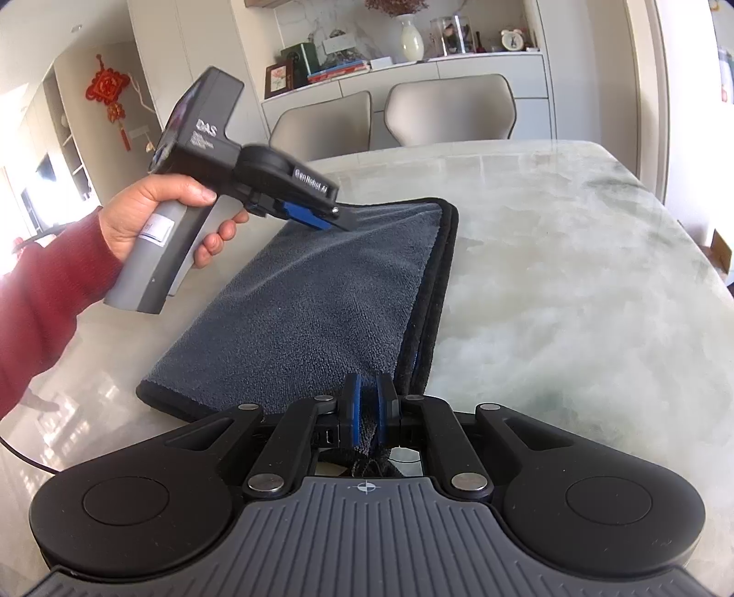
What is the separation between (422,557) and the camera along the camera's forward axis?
0.040 m

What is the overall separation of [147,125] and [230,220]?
3433 mm

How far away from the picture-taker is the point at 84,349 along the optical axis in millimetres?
299

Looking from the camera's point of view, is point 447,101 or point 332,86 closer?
point 447,101

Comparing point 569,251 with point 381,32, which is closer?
point 569,251

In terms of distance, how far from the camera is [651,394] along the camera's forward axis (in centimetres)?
12.5

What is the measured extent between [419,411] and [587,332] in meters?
0.138

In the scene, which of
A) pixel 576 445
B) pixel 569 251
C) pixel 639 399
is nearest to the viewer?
pixel 576 445

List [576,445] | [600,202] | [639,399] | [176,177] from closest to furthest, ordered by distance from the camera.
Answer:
[576,445] → [639,399] → [176,177] → [600,202]

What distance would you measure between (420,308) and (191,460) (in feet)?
0.550

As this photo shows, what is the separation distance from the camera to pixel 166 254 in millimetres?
218

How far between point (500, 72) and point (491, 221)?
1128 mm

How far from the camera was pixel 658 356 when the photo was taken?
0.140 m

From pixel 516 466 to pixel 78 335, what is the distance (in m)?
0.496

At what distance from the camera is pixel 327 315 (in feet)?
0.723

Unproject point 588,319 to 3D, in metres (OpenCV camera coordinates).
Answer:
(0.134, 0.010, 0.178)

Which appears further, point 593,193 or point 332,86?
point 332,86

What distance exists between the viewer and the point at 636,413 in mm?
122

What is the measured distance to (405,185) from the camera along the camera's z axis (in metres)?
0.438

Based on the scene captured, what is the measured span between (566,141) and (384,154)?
352 millimetres

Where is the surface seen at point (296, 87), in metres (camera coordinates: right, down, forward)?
(-0.341, -1.026, 1.376)

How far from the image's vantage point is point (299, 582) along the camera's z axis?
35 millimetres

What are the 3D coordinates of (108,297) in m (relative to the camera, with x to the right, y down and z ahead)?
(-0.190, -0.004, 0.199)
